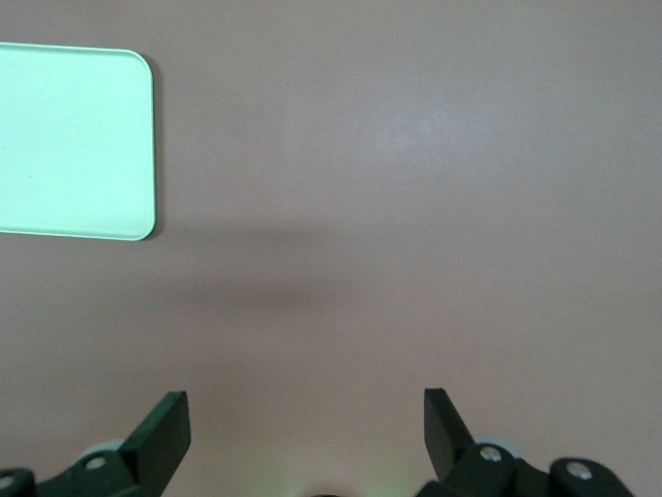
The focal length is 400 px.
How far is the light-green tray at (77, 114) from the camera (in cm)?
56.6
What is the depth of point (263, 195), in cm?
58.2
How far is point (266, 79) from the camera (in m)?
0.55
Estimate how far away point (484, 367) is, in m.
0.62
